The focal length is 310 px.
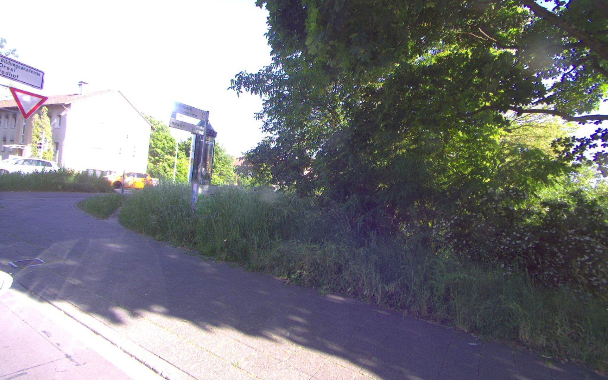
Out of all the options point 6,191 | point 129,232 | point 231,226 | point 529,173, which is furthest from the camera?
point 6,191

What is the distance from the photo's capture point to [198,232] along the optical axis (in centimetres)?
656

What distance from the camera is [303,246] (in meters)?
6.17

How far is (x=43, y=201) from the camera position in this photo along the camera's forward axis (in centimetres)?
993

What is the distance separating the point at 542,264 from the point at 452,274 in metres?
2.87

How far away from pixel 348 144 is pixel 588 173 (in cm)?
3345

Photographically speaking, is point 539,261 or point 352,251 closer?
point 352,251

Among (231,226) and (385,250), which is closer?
(385,250)

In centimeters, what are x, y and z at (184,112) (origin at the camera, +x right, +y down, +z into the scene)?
(-289, -198, 749)

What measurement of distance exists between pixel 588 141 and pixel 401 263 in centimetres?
473

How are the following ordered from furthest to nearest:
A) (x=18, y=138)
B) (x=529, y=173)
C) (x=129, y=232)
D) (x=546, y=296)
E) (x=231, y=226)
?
1. (x=18, y=138)
2. (x=529, y=173)
3. (x=129, y=232)
4. (x=231, y=226)
5. (x=546, y=296)

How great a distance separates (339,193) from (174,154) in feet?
123

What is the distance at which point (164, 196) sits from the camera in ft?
25.6

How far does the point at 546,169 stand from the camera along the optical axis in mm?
9091

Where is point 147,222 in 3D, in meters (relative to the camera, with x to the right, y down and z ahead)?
(-3.87, 0.57, 7.64)

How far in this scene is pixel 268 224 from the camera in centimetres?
646

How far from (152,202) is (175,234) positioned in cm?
149

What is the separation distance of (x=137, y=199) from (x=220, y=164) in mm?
37594

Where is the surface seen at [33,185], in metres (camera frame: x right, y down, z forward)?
(-10.72, -0.49, 12.30)

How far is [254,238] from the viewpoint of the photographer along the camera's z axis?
20.8ft

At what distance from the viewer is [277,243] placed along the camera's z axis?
574 cm

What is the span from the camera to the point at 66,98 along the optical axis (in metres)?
36.1

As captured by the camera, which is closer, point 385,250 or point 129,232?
point 385,250
